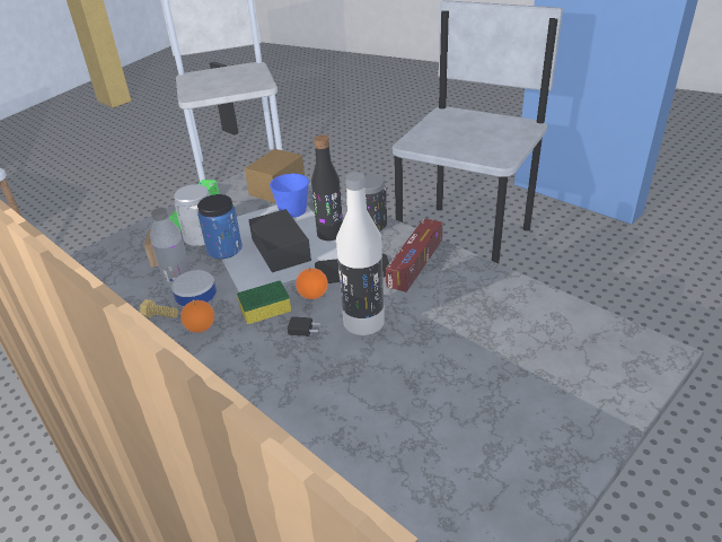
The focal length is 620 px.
The bottle at <326, 192> has a depth from the camera of 130 cm.
From the viewpoint of this photo, the sponge at <264, 302> is 116 cm away.
Measured from the camera, pixel <344, 236> is 102 cm away.
Of the cup at <291, 199> and pixel <528, 339>, nearest the camera position is pixel <528, 339>.
distance from the cup at <291, 199> to pixel <399, 264> is roughly 35 cm
The vector from pixel <428, 242> to the sponge at <264, 302> has a length of 36 cm.
The z-distance from the camera to the bolt at <157, 309> is 118 cm.
Between pixel <382, 227> and pixel <646, 159>, the object deeper in the scene is pixel <646, 159>.
